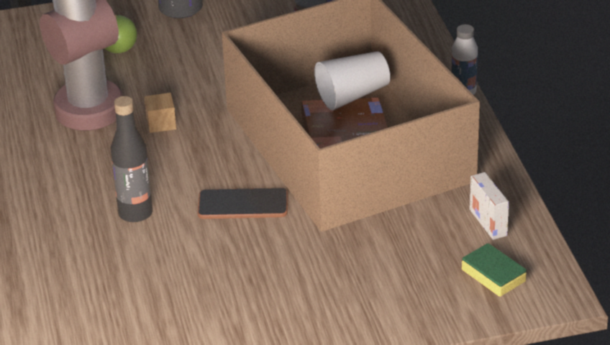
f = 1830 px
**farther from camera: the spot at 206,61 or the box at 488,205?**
spot at 206,61

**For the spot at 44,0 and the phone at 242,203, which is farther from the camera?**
spot at 44,0

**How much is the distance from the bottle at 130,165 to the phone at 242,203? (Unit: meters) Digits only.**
0.22

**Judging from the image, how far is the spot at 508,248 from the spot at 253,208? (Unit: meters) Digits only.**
0.44

